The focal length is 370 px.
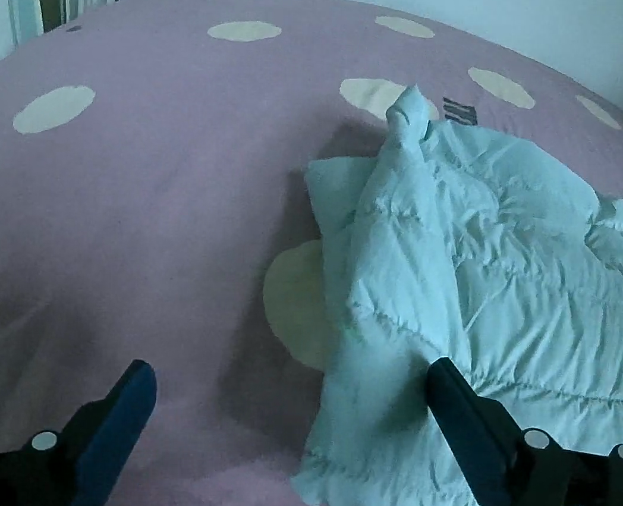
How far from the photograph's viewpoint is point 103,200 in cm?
21.6

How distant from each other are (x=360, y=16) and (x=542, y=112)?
33.7cm

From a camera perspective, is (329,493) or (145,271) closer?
(329,493)

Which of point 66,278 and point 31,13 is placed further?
point 31,13

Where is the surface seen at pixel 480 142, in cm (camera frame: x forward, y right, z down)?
(23.6, 12.1, -7.9)

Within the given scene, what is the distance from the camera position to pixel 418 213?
16.5 centimetres

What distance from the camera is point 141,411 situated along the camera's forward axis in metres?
0.09

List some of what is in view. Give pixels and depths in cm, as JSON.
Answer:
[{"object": "pink spotted bed sheet", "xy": [150, 191], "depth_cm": 22.5}, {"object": "pale blue quilted puffer jacket", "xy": [518, 298], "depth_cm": 17.2}]

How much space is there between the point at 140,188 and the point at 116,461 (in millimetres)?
193

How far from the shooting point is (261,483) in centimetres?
12.9

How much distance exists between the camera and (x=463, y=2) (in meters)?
0.56

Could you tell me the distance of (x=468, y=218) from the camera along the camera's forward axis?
0.660ft

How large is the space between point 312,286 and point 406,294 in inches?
2.65

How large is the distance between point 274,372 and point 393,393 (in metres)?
0.06

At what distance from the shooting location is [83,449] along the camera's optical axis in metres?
0.06

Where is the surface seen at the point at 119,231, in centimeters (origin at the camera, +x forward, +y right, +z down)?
(20.1, -11.5, -1.4)

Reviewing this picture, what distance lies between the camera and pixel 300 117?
297mm
